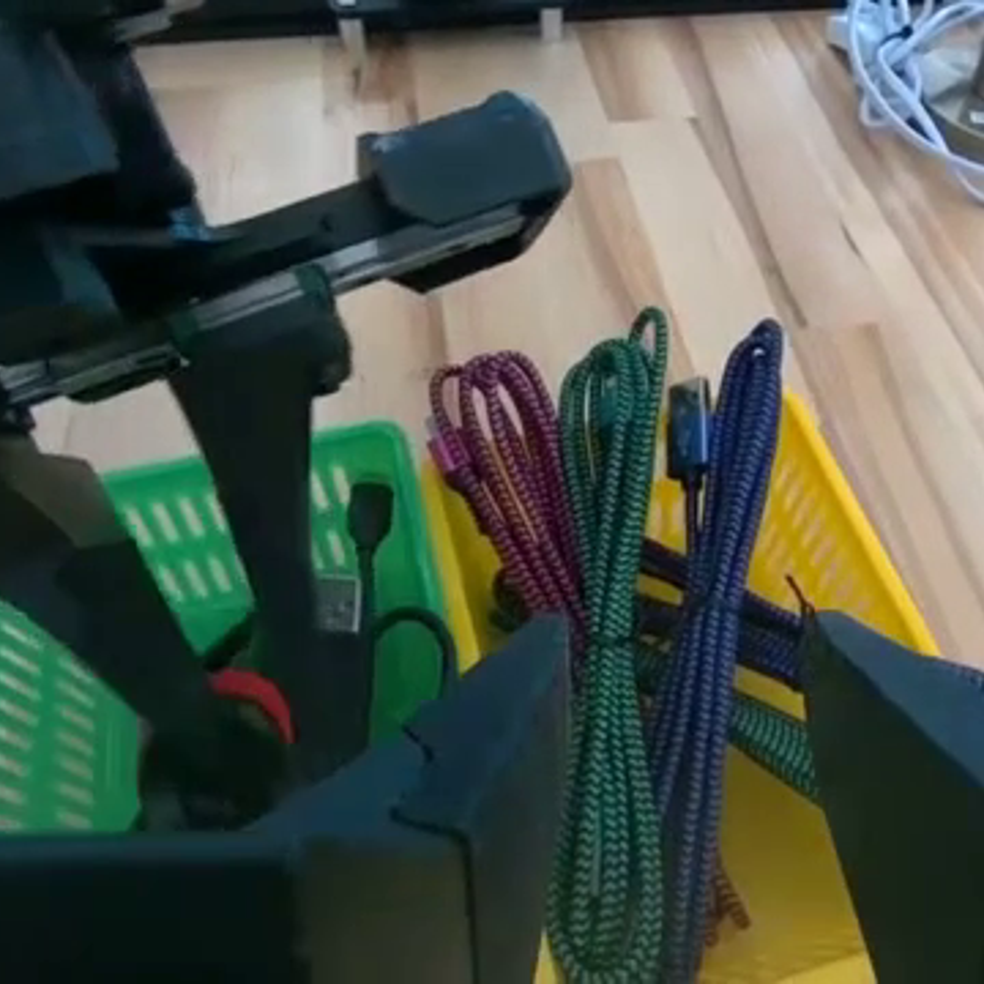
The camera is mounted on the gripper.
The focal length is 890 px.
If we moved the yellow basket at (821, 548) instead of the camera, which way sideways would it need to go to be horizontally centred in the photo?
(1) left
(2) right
1

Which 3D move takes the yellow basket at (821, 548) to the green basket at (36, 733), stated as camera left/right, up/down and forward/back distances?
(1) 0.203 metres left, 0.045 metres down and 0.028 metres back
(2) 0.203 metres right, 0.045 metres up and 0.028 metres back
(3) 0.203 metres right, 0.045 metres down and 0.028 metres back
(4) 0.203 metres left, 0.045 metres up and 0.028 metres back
1

